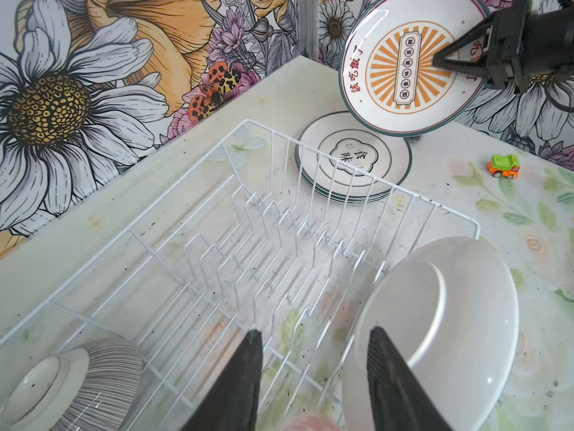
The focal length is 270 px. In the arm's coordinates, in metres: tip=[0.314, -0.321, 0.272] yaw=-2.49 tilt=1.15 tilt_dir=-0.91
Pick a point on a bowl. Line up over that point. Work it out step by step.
Bowl: at (71, 398)
Going straight down, the gripper lands at: (315, 400)
Gap right in the picture ≈ -0.212 m
Gap up in the picture ≈ -0.002 m
Picture right, in the arm's axes = (cos(yaw), sin(yaw)) = (cos(-2.49), sin(-2.49)) = (-0.795, -0.606)
Picture up, in the arm's axes = (-sin(yaw), cos(yaw)) = (0.606, -0.795)
Move = gap right * picture right + gap up * picture up = -0.212 * (-0.795, -0.606) + (-0.002) * (0.606, -0.795) = (0.167, 0.130) m
New position = tip + move = (0.314, -0.321) + (0.167, 0.130) = (0.481, -0.191) m
Length of the move = sqrt(0.167^2 + 0.130^2) = 0.212 m
Already lined up (within 0.02 m)? 0.212 >= 0.02, so no
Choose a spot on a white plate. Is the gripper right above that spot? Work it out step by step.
White plate: at (379, 154)
Going straight down, the gripper lands at: (315, 400)
Gap right in the picture ≈ 0.117 m
Gap up in the picture ≈ 0.332 m
Picture right, in the arm's axes = (cos(yaw), sin(yaw)) = (cos(-2.49), sin(-2.49)) = (-0.795, -0.606)
Picture up, in the arm's axes = (-sin(yaw), cos(yaw)) = (0.606, -0.795)
Move = gap right * picture right + gap up * picture up = 0.117 * (-0.795, -0.606) + 0.332 * (0.606, -0.795) = (0.108, -0.335) m
New position = tip + move = (0.314, -0.321) + (0.108, -0.335) = (0.422, -0.656) m
Length of the move = sqrt(0.108^2 + (-0.335)^2) = 0.352 m
Lined up (within 0.02 m)? 0.352 >= 0.02, so no
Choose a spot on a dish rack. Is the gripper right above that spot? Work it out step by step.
Dish rack: at (243, 253)
Going straight down, the gripper lands at: (315, 400)
Gap right in the picture ≈ -0.106 m
Gap up in the picture ≈ 0.164 m
Picture right, in the arm's axes = (cos(yaw), sin(yaw)) = (cos(-2.49), sin(-2.49)) = (-0.795, -0.606)
Picture up, in the arm's axes = (-sin(yaw), cos(yaw)) = (0.606, -0.795)
Move = gap right * picture right + gap up * picture up = -0.106 * (-0.795, -0.606) + 0.164 * (0.606, -0.795) = (0.184, -0.066) m
New position = tip + move = (0.314, -0.321) + (0.184, -0.066) = (0.498, -0.387) m
Length of the move = sqrt(0.184^2 + (-0.066)^2) = 0.195 m
Lined up (within 0.02 m)? 0.195 >= 0.02, so no
